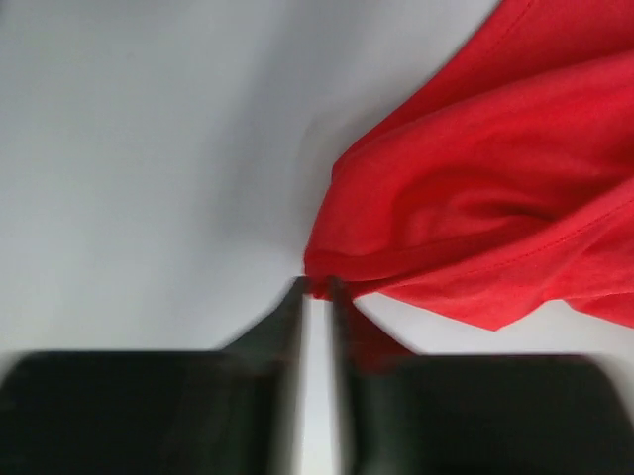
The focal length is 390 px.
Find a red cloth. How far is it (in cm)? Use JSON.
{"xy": [480, 207], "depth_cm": 14.9}
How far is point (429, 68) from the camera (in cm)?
14.6
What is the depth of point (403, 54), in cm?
14.5
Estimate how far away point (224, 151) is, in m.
0.159
